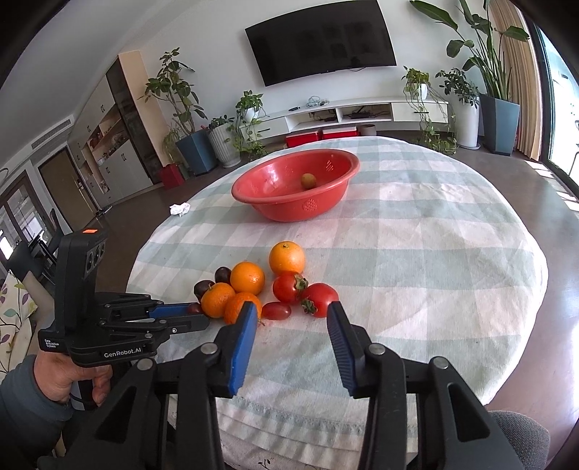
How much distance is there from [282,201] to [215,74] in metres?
2.652

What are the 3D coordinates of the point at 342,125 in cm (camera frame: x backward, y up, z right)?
(-185.5, 121.0, 50.7)

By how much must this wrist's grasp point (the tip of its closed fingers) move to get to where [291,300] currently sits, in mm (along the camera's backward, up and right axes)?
(-68, -8, 0)

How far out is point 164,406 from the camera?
0.054 meters

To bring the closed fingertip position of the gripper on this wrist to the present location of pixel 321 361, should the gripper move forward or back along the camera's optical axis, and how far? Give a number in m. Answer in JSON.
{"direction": "forward", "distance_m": 0.030}

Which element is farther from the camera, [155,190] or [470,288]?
[155,190]

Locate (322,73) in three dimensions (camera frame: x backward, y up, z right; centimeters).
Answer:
(-162.0, 171.9, 31.6)

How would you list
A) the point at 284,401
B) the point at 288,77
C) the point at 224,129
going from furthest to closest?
the point at 224,129, the point at 288,77, the point at 284,401

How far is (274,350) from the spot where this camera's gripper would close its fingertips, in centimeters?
7.1

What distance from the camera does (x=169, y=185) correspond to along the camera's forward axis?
8.535ft

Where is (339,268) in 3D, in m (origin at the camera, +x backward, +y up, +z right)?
(-0.231, -0.018, 0.052)

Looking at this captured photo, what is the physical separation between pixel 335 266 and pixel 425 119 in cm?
191.5

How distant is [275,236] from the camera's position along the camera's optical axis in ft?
0.997

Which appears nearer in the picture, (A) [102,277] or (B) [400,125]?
(A) [102,277]

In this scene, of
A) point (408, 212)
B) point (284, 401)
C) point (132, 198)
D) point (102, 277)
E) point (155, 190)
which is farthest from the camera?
point (132, 198)

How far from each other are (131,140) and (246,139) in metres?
2.111

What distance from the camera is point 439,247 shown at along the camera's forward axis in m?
0.207

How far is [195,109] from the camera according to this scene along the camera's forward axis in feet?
6.695

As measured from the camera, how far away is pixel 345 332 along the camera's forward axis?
89 millimetres

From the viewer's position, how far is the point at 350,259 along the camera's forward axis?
236 millimetres

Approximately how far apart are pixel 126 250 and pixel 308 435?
2.276 m

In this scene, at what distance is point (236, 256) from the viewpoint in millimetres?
296

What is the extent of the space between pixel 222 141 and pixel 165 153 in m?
1.154

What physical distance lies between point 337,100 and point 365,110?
0.301 m

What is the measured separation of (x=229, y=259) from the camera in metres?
0.296

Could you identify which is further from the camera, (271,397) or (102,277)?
(102,277)

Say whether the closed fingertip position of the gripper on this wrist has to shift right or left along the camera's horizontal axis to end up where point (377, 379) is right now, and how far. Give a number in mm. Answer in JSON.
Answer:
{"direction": "right", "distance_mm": 28}
